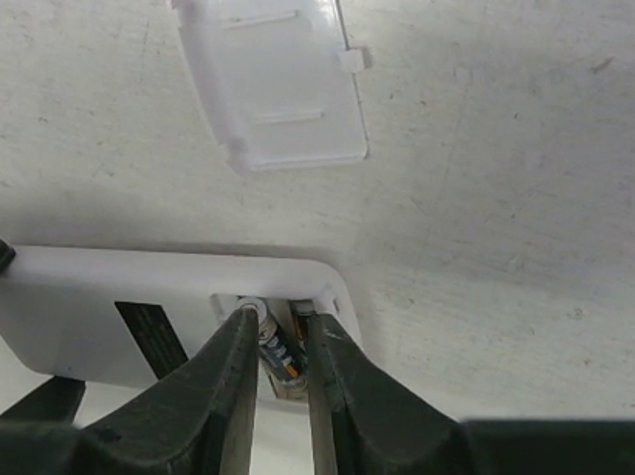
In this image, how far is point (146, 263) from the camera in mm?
172

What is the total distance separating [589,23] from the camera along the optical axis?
0.116 m

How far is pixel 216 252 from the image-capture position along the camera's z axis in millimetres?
180

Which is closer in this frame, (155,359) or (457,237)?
(457,237)

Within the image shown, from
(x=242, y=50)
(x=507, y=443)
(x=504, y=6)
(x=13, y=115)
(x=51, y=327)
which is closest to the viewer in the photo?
(x=507, y=443)

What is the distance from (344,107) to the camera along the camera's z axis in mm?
140

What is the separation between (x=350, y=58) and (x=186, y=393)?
7.8 centimetres

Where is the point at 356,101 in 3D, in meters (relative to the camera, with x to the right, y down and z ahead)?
(0.009, -0.031, 0.138)

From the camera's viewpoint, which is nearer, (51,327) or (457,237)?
(457,237)

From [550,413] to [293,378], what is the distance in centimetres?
7.6

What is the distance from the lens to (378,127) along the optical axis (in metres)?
0.141

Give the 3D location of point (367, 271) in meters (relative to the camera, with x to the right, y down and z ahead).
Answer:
(0.014, 0.009, 0.168)

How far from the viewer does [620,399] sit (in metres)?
0.169

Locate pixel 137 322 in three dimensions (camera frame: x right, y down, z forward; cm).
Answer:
(-5.4, 2.5, 18.0)

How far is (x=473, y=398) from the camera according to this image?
0.610 ft

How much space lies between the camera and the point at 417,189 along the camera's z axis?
0.148 metres

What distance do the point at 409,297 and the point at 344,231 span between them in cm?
2.7

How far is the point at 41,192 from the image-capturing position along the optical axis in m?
0.186

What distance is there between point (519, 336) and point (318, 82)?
87 millimetres

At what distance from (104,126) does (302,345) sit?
0.081 meters

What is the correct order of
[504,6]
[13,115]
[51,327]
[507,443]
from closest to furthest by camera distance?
[507,443] < [504,6] < [13,115] < [51,327]

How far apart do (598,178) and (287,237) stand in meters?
0.078

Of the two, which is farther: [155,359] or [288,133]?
[155,359]
